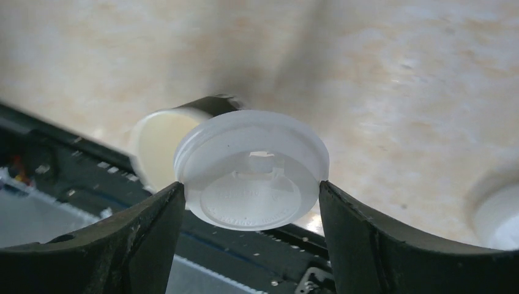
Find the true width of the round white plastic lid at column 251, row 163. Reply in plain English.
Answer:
3.3 inches wide.
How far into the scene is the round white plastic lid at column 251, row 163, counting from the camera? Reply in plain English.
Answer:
Looks like 5.3 inches.
